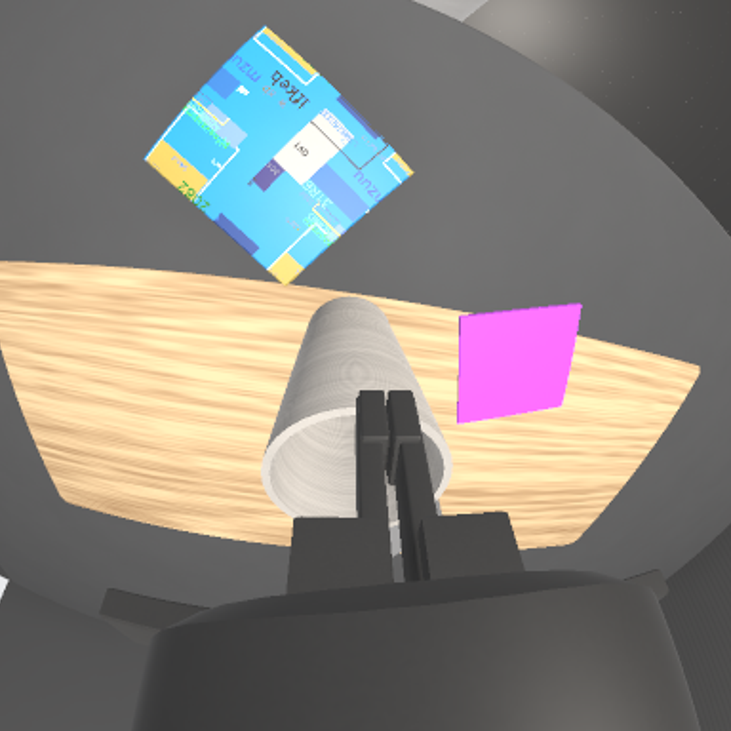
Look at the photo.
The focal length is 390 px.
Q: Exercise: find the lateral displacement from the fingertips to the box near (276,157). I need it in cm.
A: left by 3.6 cm
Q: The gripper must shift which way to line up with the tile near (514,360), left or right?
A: right
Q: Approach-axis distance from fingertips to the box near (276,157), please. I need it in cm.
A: approximately 7.8 cm
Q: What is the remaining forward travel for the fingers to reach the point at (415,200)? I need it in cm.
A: approximately 11.5 cm
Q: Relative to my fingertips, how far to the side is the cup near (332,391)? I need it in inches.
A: left by 0.6 in
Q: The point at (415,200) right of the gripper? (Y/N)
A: Y
